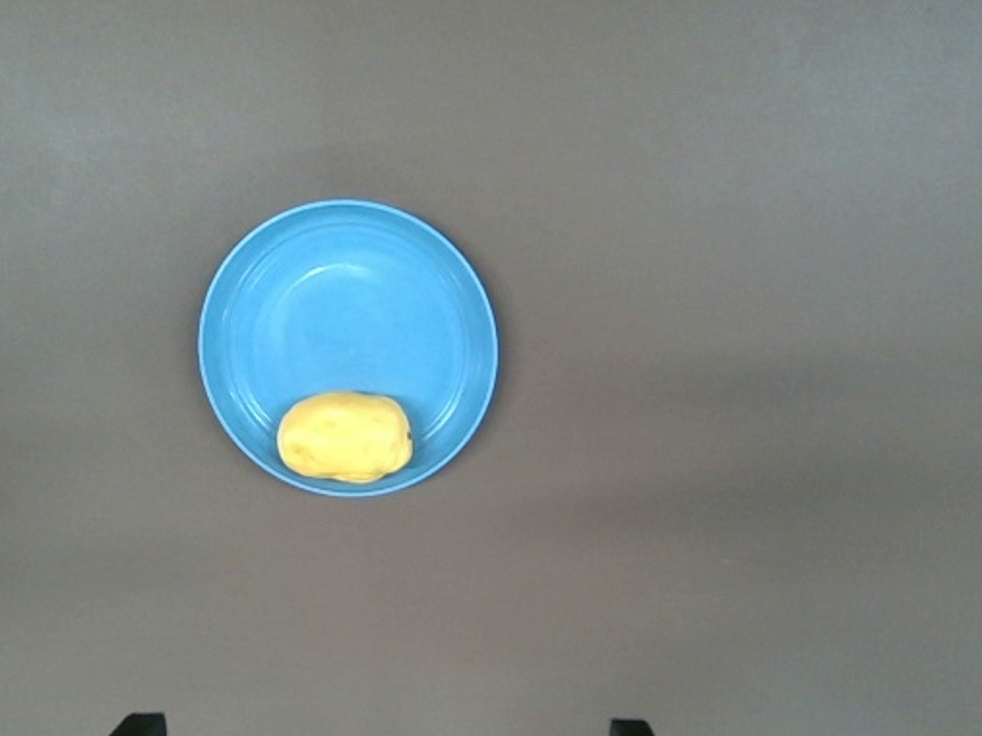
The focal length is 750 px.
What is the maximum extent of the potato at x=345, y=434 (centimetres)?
8.8 cm end to end.
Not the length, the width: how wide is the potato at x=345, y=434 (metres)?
About 0.059 m across.
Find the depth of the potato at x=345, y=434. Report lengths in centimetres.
The depth is 48.5 cm.
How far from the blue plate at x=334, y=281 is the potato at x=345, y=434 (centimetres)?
I get 10.5 cm.
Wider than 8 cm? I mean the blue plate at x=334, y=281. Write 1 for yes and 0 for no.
1
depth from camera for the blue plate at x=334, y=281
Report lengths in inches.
About 19.8 in from the camera.
